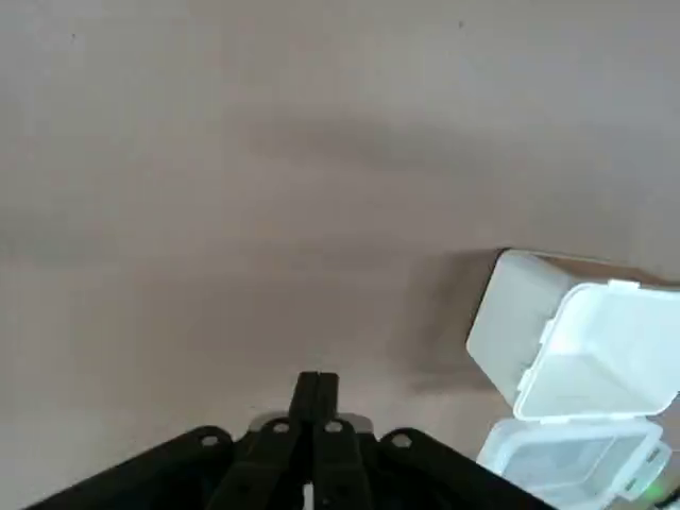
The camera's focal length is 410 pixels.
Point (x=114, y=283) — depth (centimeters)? 34.2 cm.
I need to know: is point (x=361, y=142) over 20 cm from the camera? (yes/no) Yes.
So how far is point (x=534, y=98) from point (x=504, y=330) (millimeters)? 224 mm.
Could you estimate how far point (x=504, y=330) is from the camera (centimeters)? 41.2 cm.
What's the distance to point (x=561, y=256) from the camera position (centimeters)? 46.0 cm.
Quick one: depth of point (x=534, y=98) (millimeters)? 379 mm.
